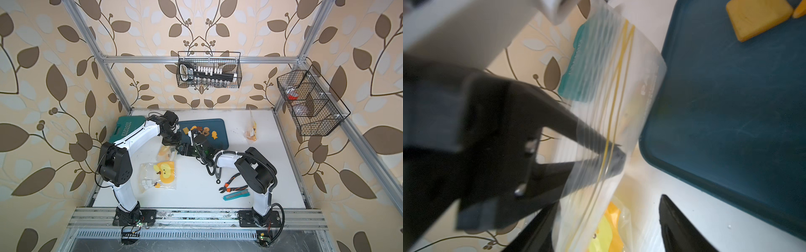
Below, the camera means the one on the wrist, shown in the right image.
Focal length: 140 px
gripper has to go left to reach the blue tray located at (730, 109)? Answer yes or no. no
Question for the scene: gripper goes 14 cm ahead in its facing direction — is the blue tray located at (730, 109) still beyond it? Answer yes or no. no
